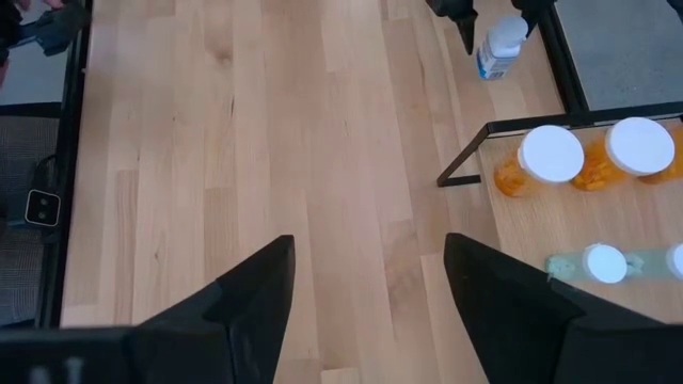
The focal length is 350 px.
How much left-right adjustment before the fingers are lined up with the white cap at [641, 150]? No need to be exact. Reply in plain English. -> Estimate: 21cm right.
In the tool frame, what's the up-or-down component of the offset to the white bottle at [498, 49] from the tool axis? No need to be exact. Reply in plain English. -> Shift 7cm up to line up.
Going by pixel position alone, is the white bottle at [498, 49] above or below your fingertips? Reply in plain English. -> The white bottle at [498, 49] appears above the fingertips in the image.
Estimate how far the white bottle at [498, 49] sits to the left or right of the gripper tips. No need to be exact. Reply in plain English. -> 20cm right.
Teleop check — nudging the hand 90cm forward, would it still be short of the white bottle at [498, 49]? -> no
